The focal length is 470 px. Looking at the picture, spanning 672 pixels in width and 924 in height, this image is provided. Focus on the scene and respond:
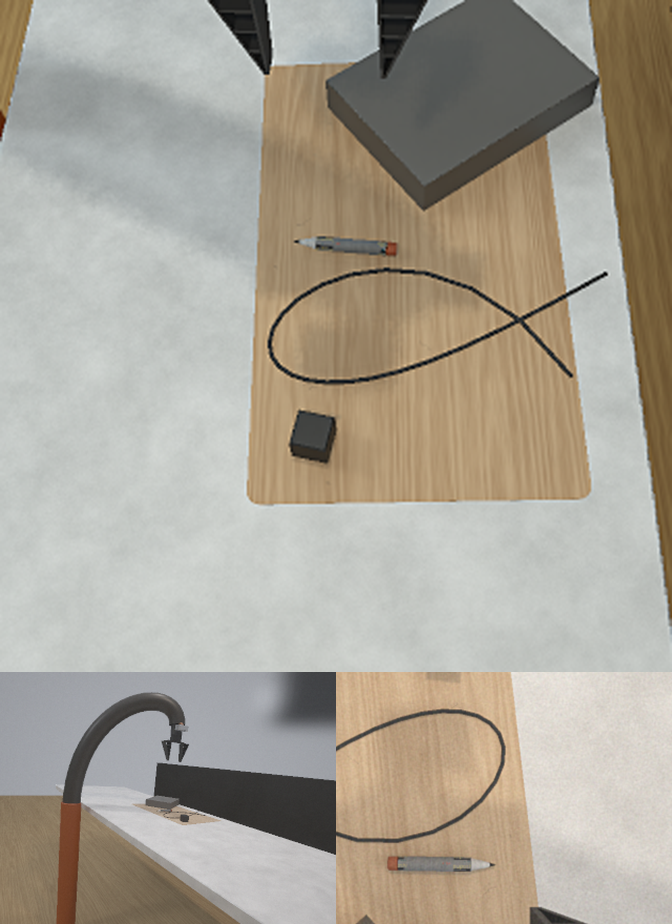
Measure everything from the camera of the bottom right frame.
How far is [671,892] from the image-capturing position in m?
0.43

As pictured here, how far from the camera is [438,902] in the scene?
0.41m

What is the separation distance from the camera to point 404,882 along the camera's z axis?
1.316ft

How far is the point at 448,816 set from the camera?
0.40m

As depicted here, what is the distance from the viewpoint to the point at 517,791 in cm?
40.7

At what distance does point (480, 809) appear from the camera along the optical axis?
1.326ft

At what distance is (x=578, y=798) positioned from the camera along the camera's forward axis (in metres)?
0.41
